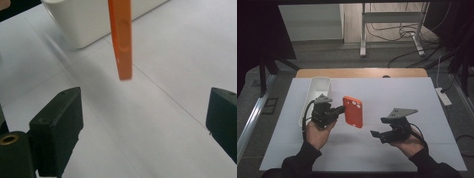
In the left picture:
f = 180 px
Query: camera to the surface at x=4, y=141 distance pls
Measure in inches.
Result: 2.6 in.
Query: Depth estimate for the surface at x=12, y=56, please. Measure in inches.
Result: 14.0 in.
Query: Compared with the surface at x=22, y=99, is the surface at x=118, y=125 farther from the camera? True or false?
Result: False.
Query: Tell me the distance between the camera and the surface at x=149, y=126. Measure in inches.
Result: 8.8 in.
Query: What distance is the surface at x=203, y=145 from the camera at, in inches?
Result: 7.8 in.
